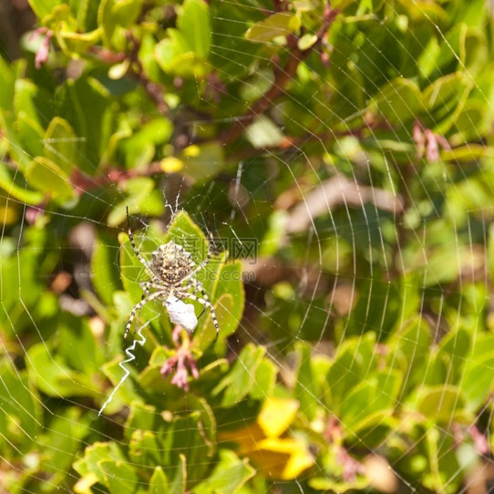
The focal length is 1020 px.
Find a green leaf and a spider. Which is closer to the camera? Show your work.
Green leaf: pixel (487, 365), depth ~ 28.0 cm
Spider: pixel (170, 277), depth ~ 33.2 cm
Compare the depths: 28.0 < 33.2
Closer: green leaf
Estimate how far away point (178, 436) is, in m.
0.263
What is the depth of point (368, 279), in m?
0.300
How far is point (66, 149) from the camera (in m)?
0.264
